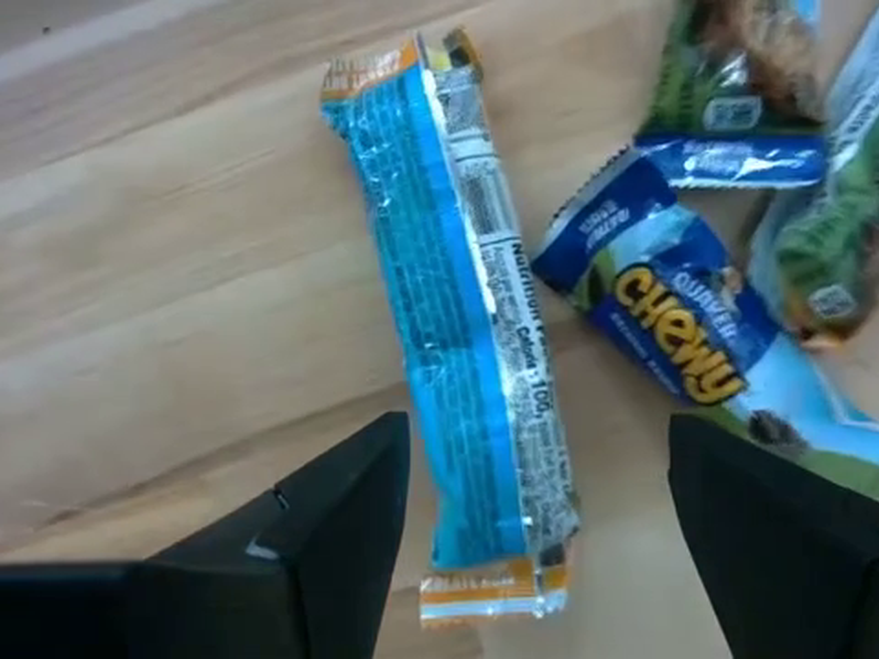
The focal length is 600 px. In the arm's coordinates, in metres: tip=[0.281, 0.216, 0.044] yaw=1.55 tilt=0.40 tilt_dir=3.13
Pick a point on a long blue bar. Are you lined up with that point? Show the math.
Long blue bar: at (466, 412)
Spot straight below the gripper: (533, 428)
Error right in the picture ≈ -0.014 m
Error up in the picture ≈ 0.004 m
Picture right, in the arm's axes = (cos(yaw), sin(yaw)) = (cos(1.55), sin(1.55)) = (0.021, 1.000)
Picture up, in the arm's axes = (-sin(yaw), cos(yaw)) = (-1.000, 0.021)
Move = error right × picture right + error up × picture up = -0.014 × (0.021, 1.000) + 0.004 × (-1.000, 0.021) = (-0.004, -0.014) m
New position = tip + move = (0.281, 0.216) + (-0.004, -0.014) = (0.277, 0.202) m
Length of the move = √((-0.004)² + (-0.014)²) = 0.015 m
Lined up (within 0.02 m)? 0.015 < 0.02, so yes
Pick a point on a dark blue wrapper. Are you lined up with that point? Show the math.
Dark blue wrapper: at (672, 301)
Spot straight below the gripper: (533, 428)
Error right in the picture ≈ 0.028 m
Error up in the picture ≈ 0.027 m
Picture right, in the arm's axes = (cos(yaw), sin(yaw)) = (cos(1.55), sin(1.55)) = (0.021, 1.000)
Picture up, in the arm's axes = (-sin(yaw), cos(yaw)) = (-1.000, 0.021)
Move = error right × picture right + error up × picture up = 0.028 × (0.021, 1.000) + 0.027 × (-1.000, 0.021) = (-0.026, 0.029) m
New position = tip + move = (0.281, 0.216) + (-0.026, 0.029) = (0.255, 0.245) m
Length of the move = √((-0.026)² + 0.029²) = 0.039 m
Lined up (within 0.02 m)? 0.039 ≥ 0.02, so no
